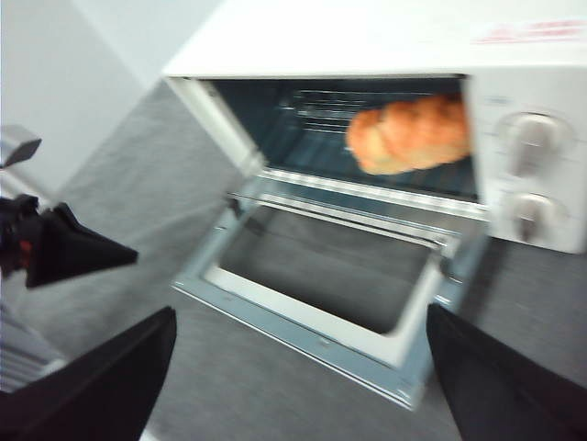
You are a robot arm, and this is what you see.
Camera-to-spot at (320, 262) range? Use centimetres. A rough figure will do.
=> Around 44 cm.
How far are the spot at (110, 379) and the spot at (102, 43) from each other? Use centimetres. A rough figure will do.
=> Around 155 cm.
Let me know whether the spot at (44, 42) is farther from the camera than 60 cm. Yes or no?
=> Yes.
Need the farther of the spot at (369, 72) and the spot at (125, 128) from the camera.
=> The spot at (125, 128).
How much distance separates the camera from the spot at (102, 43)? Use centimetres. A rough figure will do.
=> Around 137 cm.
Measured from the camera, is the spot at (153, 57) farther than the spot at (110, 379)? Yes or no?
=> Yes.
